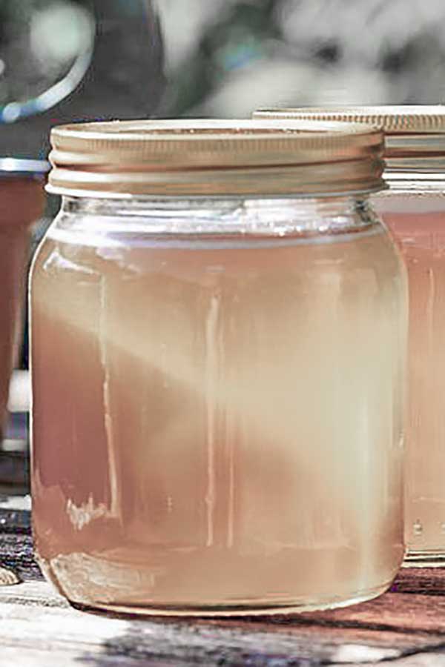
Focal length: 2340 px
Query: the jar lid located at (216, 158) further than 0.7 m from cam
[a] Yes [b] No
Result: [b]
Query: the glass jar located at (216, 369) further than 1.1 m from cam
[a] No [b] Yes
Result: [a]
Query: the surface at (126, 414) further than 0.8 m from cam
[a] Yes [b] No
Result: [b]
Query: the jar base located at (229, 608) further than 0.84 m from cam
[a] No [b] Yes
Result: [a]
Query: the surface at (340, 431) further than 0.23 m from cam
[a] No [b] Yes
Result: [b]
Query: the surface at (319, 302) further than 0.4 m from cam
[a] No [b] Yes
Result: [b]
